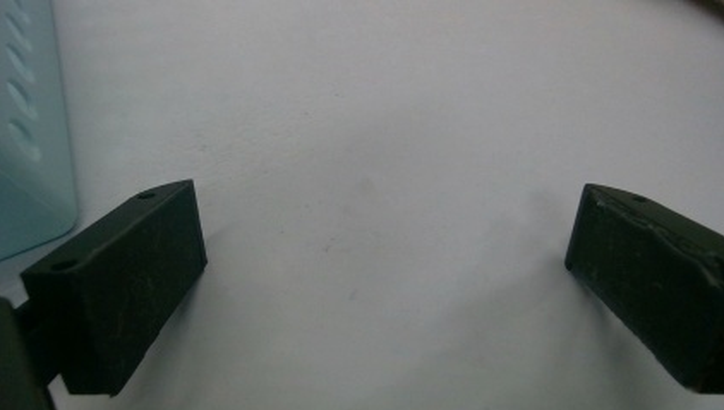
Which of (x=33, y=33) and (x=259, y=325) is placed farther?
(x=33, y=33)

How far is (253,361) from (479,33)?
0.473 feet

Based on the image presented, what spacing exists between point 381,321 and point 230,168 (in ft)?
0.208

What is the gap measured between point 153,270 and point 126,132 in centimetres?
7.3

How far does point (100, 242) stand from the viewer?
0.189 feet

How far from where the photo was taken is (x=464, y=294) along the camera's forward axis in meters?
0.094

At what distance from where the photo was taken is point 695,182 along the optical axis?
0.375 ft

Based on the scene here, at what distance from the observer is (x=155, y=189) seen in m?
0.077

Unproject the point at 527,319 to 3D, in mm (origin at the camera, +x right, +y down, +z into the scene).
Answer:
(41, 28, 91)

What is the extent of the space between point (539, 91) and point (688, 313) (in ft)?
0.315

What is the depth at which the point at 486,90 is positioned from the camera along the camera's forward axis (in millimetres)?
133

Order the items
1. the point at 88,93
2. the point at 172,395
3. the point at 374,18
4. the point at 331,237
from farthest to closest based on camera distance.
the point at 374,18, the point at 88,93, the point at 331,237, the point at 172,395

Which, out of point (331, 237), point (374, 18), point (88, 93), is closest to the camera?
point (331, 237)

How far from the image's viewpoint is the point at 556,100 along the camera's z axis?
0.432 ft

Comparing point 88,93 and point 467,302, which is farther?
point 88,93

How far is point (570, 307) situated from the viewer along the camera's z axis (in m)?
0.093

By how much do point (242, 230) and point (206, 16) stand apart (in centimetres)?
10.4

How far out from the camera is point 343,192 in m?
0.109

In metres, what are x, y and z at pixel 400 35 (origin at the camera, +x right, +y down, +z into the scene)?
(0.015, -0.068, 0.149)

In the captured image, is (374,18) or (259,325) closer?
(259,325)

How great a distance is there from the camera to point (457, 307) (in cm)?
9.2

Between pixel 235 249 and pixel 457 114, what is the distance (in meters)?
0.083

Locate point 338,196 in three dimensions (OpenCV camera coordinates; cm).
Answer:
(-0.7, -0.2, 10.8)
